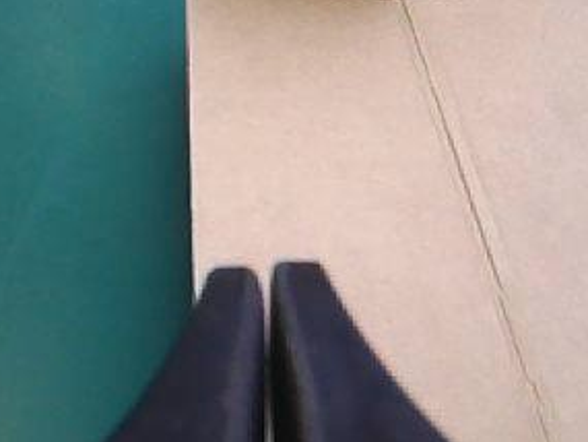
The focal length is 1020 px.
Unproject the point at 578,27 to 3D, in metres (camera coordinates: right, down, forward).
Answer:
(0.110, -0.075, 0.394)

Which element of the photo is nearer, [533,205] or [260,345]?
[260,345]

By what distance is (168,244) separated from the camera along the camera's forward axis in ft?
1.133

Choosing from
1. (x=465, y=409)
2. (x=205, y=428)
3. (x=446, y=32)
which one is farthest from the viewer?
(x=446, y=32)

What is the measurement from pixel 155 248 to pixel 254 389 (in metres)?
0.254

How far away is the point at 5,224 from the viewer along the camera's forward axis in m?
0.359

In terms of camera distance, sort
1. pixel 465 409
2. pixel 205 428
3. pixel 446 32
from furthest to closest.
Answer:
pixel 446 32
pixel 465 409
pixel 205 428

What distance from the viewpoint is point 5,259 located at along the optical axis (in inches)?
13.70

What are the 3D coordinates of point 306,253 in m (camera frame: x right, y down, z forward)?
(0.004, 0.010, 0.322)

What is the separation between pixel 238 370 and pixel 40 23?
0.378 m

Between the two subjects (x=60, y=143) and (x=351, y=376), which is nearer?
(x=351, y=376)

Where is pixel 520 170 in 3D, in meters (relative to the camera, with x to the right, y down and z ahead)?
(0.076, -0.017, 0.345)

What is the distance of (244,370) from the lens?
9.4 cm

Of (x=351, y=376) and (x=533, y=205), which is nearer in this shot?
(x=351, y=376)

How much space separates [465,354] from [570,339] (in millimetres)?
30

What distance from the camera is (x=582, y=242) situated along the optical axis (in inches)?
12.73

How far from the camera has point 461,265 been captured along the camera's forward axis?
0.320 m

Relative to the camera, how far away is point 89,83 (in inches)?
16.04

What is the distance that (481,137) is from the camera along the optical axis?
1.171ft

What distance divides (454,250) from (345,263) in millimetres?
34

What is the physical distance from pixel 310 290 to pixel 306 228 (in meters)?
0.219

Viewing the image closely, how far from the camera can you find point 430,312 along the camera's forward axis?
30.9 cm

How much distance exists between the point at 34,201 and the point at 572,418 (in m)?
0.193
